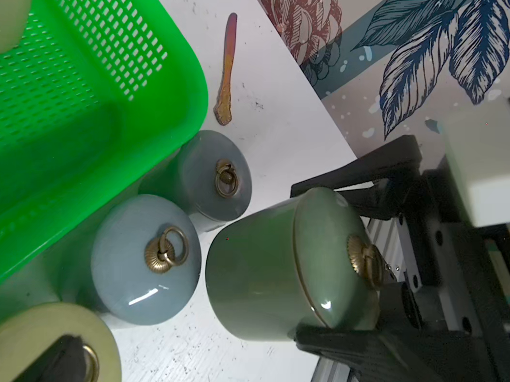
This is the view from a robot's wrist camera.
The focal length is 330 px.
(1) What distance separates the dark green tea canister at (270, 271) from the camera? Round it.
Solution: 17 cm
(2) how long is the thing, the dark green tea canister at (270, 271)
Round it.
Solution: 11 cm
